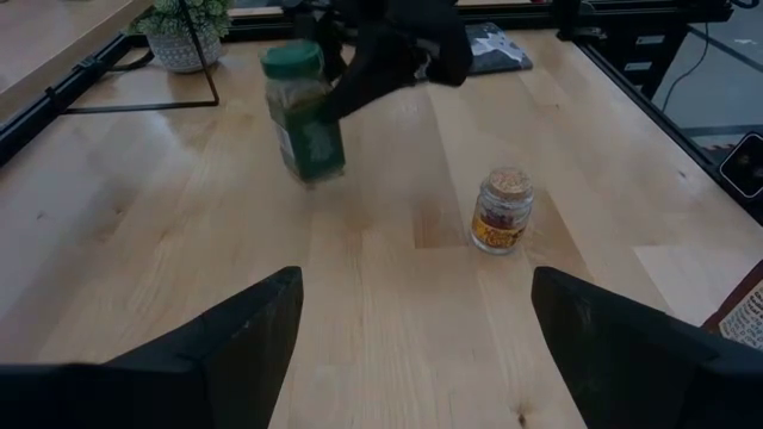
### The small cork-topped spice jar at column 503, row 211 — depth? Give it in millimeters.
273 millimeters

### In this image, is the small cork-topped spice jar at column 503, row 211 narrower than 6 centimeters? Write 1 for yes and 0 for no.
1

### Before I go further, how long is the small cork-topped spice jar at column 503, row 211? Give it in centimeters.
6.5 centimeters

